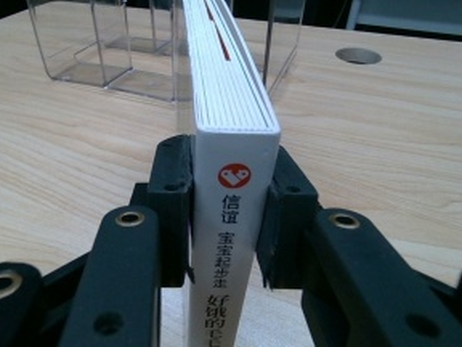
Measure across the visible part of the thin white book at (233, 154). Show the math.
Real size: about 1.7 cm
Edges: (193, 156), (276, 153)
Size in the image = sqrt((276 - 193)^2 + (156 - 153)^2) = 83 px
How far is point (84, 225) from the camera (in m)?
0.22
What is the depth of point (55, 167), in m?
0.26
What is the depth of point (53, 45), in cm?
37.2
